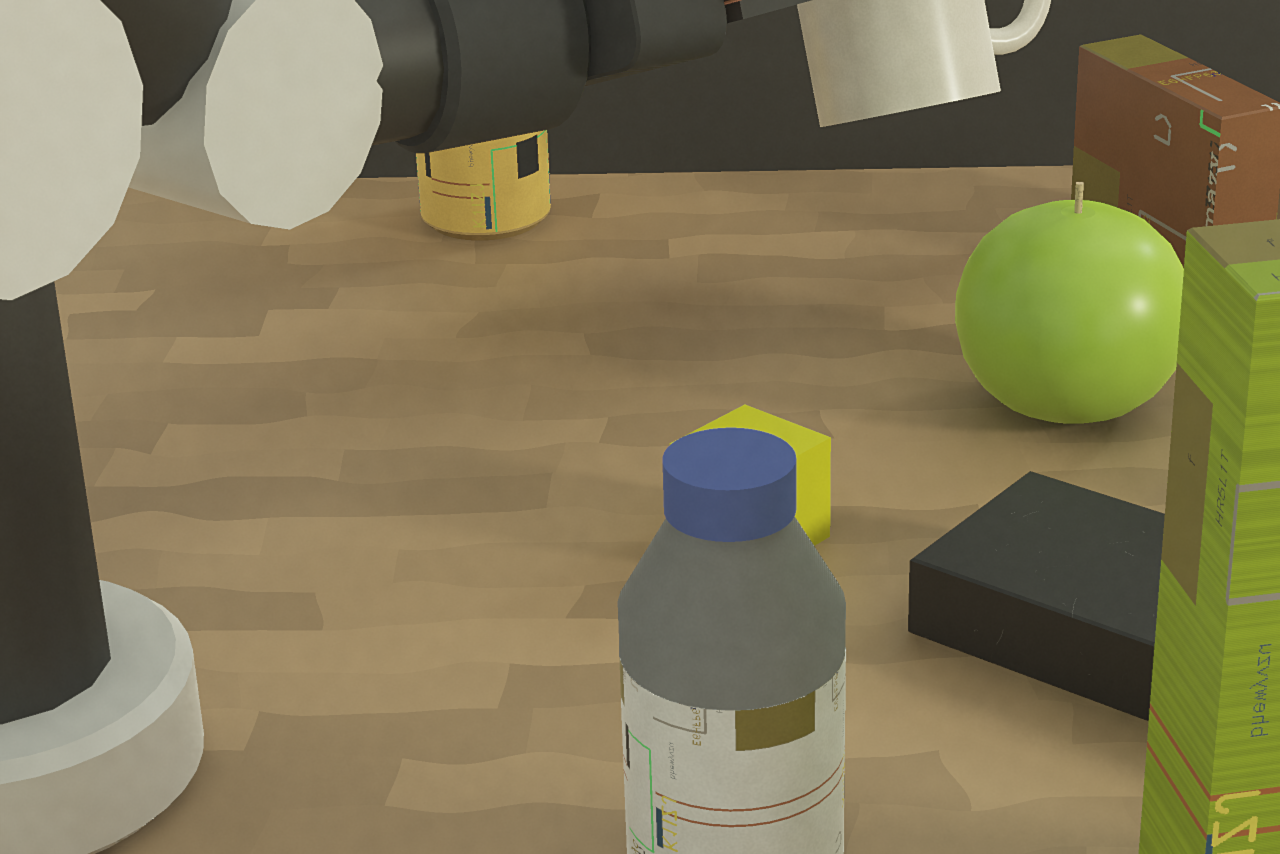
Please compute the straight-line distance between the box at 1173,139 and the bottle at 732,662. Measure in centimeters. 43.2
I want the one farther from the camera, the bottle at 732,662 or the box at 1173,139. box
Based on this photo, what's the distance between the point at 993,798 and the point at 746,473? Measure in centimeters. 14.7
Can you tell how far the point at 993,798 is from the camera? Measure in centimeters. 64.0
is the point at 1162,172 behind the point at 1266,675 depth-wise yes
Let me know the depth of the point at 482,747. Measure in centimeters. 66.8
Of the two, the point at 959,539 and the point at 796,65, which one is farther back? point at 796,65
